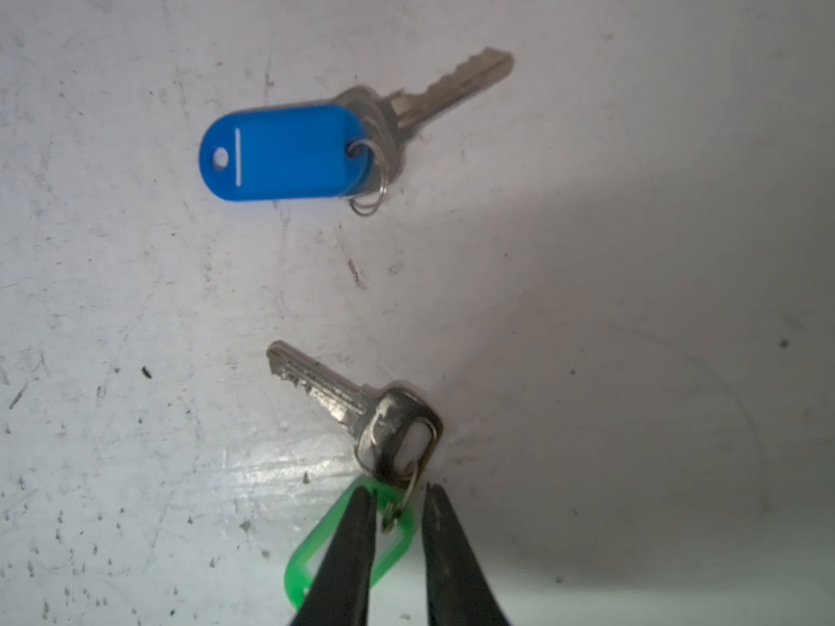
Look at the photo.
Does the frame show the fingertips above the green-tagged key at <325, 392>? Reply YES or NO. NO.
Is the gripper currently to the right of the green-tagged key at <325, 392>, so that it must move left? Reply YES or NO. YES
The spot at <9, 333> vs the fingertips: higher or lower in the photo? The spot at <9, 333> is higher in the photo.
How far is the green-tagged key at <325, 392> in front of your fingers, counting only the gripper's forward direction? Depth-wise, along the approach, the green-tagged key at <325, 392> lies in front of the fingers by 20 millimetres.
